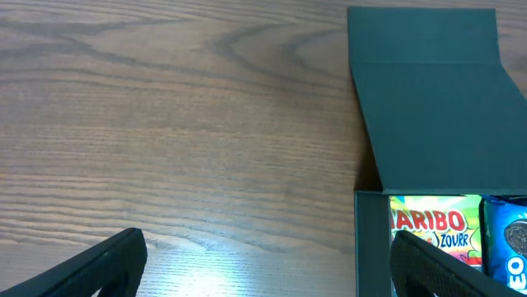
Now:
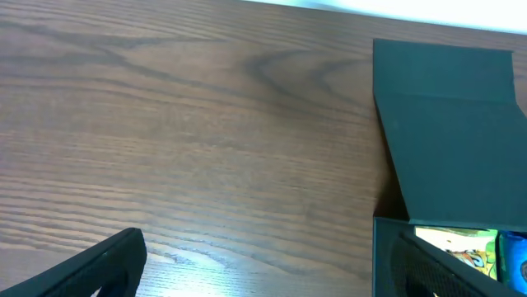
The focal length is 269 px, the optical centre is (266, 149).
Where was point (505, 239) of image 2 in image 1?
[489, 205]
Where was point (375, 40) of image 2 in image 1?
[349, 8]
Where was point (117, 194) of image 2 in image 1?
[93, 184]
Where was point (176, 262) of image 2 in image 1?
[157, 247]
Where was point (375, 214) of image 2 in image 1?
[356, 188]
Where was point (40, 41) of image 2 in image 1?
[1, 33]
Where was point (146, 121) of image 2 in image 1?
[117, 109]
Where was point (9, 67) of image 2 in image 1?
out of view
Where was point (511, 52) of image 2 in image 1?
[495, 10]
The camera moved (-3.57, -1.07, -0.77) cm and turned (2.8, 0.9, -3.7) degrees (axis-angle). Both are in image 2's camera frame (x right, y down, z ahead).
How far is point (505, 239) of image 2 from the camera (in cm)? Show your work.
Same point in image 1: (489, 205)
Lens distortion: small
With the camera's turn undone = (489, 205) rotated by (-2.8, -0.9, 3.7) degrees = (480, 232)
Parallax in x = 480 - 505 = -25 px
Pixels from centre = 480 - 266 = 214 px
Depth = (focal length * move right - pixels from centre * move ahead) / parallax = (269 * (-3.57) - 214 * (-0.77)) / (-25) = (-960.33 - (-164.78)) / (-25) = -795.55 / (-25) = 31.8 cm
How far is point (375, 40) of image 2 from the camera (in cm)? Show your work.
Same point in image 1: (349, 8)
Lens distortion: small
With the camera's turn undone = (349, 8) rotated by (-2.8, -0.9, 3.7) degrees = (351, 30)
Parallax in x = 351 - 375 = -24 px
Pixels from centre = 351 - 266 = 85 px
Depth = (focal length * move right - pixels from centre * move ahead) / parallax = (269 * (-3.57) - 85 * (-0.77)) / (-24) = (-960.33 - (-65.45)) / (-24) = -894.88 / (-24) = 37.3 cm
